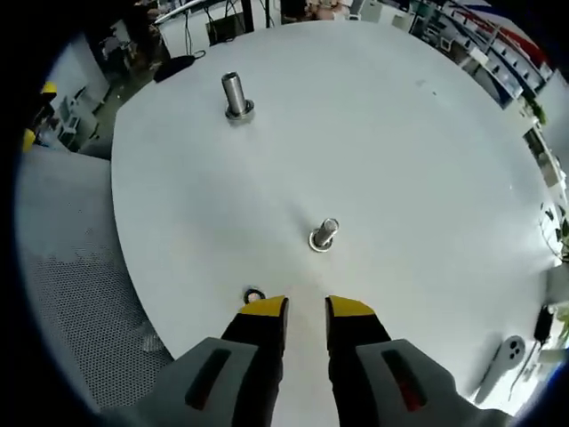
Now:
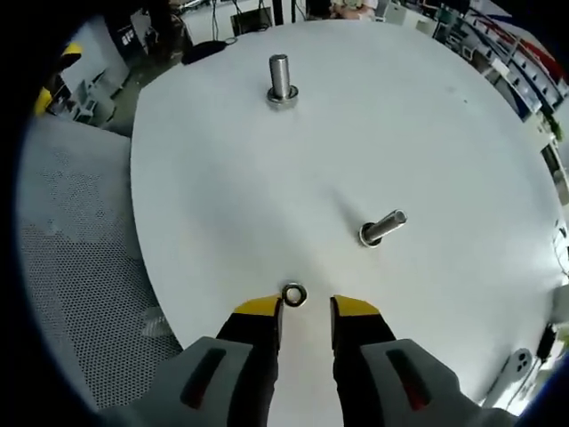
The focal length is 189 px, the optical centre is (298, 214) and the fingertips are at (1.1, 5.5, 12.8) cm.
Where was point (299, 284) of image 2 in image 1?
[258, 289]
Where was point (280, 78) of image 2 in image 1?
[234, 96]
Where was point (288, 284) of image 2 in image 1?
[249, 289]
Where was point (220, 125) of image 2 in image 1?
[184, 145]
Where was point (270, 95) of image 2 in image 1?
[228, 112]
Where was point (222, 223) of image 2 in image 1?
[191, 237]
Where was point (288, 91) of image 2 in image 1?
[244, 106]
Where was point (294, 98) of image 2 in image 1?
[251, 112]
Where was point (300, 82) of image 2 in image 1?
[259, 94]
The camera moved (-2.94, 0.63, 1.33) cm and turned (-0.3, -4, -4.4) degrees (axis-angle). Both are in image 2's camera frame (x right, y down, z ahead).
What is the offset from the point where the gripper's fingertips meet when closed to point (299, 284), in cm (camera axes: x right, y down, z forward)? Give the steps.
In image 1: (258, 289)
Lens distortion: too large to triangulate
Depth by eye ≈ 13.8 cm
Right of the camera ≈ 0.1 cm
Down from the camera ≈ 5.4 cm
Offset = (right, down, depth) - fingertips = (0.1, 5.4, 13.8) - (1.1, 5.5, 12.8) = (-1.0, -0.1, 1.0) cm
Is that point where the fingertips would close? maybe
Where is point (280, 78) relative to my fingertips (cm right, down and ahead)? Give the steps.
In image 1: (234, 96)
Lens distortion: too large to triangulate
Depth by eye ≈ 15.6 cm
Right of the camera ≈ -1.8 cm
Down from the camera ≈ -13.9 cm
Offset = (right, down, depth) - fingertips = (-1.8, -13.9, 15.6) - (1.1, 5.5, 12.8) = (-2.9, -19.4, 2.8) cm
Is that point where the fingertips would close? no
